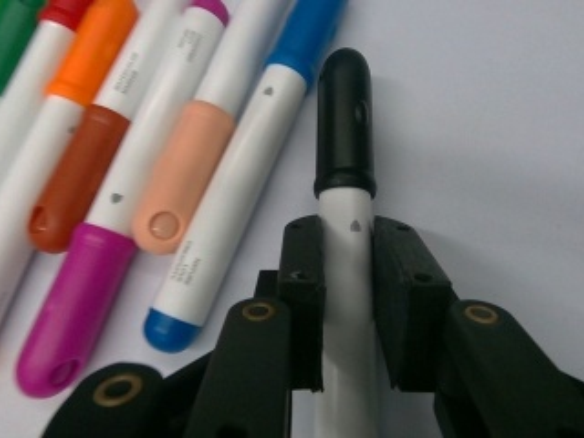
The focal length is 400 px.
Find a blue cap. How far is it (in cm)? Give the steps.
Position in the image: (305, 39)
Edge pixels: (285, 24), (327, 43)
Size in the image = √((327 − 285)² + (43 − 24)²) = 46 px
True size ≈ 1.5 cm
Depth = focal length × true size / size in the image = 400 × 1.5 / 46 = 13.0 cm
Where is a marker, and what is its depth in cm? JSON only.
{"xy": [187, 294], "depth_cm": 11.0}
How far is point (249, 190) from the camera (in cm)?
12.2
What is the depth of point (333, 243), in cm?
9.3
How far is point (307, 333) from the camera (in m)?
0.074
